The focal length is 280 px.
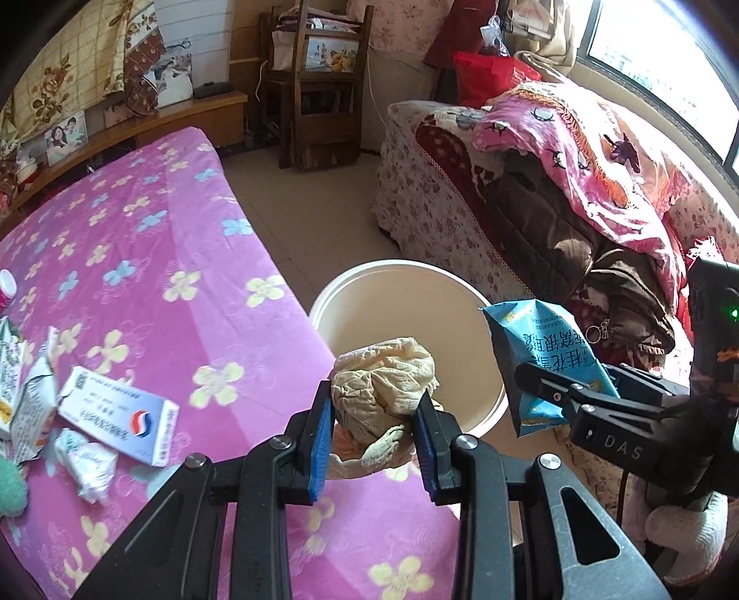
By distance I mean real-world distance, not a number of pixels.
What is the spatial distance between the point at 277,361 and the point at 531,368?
171 millimetres

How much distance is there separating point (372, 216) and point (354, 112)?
0.615m

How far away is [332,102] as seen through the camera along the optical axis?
1.153m

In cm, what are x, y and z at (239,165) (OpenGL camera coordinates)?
(-67.4, 79.2, -121.7)

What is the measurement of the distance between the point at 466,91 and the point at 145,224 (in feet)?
3.064

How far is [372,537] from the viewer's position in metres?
0.134

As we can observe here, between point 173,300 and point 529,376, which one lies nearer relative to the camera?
point 529,376

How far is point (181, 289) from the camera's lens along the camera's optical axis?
8.45 inches

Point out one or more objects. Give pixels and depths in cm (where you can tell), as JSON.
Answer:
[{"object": "sofa", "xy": [462, 203], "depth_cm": 60.7}, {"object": "table", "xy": [153, 259], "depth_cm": 23.0}, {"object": "crumpled beige wad", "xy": [384, 383], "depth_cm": 10.4}, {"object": "small crumpled wrapper", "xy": [88, 462]}, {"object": "pale round bin", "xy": [480, 302]}, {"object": "white carton", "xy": [120, 416]}]

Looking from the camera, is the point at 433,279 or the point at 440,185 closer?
the point at 433,279

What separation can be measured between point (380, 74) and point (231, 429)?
62.76 inches

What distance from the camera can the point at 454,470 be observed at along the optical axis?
0.070m

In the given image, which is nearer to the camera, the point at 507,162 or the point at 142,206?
the point at 142,206

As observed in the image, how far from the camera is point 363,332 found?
485mm

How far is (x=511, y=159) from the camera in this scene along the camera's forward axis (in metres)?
0.432

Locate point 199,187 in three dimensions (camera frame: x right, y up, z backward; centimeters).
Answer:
(-23.7, 18.2, -31.6)

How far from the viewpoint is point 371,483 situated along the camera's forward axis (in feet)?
0.510

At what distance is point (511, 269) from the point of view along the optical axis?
533mm
